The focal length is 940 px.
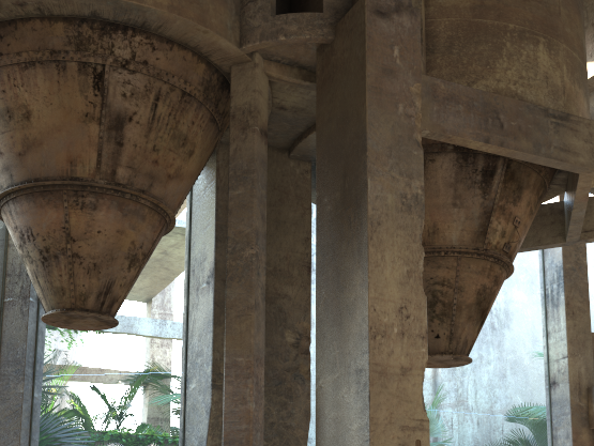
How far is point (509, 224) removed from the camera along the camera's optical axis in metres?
12.1

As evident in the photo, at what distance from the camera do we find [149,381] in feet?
172

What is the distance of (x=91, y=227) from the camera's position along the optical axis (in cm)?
1001

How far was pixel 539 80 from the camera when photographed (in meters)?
11.6

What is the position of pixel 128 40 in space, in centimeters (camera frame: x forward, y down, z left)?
(992, -181, 169)

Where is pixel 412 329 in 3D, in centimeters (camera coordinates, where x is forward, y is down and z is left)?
(857, 98, -106)

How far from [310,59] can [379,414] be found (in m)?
4.30

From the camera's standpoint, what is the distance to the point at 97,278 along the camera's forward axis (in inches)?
397

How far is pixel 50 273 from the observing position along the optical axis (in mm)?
10069

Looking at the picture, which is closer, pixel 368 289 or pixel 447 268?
pixel 368 289

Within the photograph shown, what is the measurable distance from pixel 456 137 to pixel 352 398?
360 cm

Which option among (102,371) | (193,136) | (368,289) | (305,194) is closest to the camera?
(368,289)

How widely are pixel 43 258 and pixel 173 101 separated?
2159mm

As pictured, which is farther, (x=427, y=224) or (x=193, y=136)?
(x=427, y=224)

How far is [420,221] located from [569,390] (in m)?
8.16

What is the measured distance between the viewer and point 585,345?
53.2 ft

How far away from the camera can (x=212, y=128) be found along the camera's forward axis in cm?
1097

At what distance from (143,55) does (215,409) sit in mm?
4153

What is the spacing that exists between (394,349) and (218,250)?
404cm

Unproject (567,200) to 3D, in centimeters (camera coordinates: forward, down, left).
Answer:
(1337, -31, -382)

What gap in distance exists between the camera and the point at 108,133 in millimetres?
9956

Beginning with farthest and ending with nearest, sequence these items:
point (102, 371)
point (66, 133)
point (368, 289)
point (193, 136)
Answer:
point (102, 371) > point (193, 136) > point (66, 133) > point (368, 289)

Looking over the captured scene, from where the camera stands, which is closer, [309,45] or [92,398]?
[309,45]
